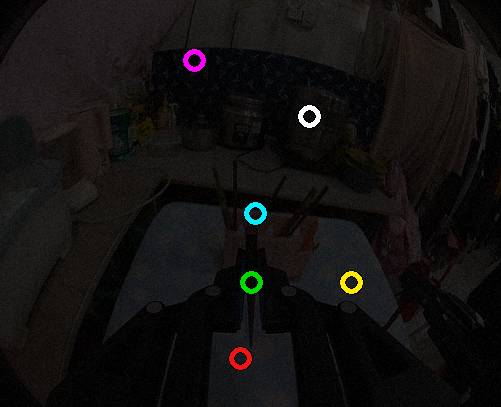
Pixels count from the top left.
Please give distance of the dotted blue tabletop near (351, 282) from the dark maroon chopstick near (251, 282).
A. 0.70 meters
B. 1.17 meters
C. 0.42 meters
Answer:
C
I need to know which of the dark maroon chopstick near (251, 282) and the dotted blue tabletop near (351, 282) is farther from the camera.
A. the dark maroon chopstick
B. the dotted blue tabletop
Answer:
B
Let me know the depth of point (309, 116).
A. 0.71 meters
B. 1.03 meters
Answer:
A
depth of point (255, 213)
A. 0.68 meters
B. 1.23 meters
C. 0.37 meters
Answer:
C
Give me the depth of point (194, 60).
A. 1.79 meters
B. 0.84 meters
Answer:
B
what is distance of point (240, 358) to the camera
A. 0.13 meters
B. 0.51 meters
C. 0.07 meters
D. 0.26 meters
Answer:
D
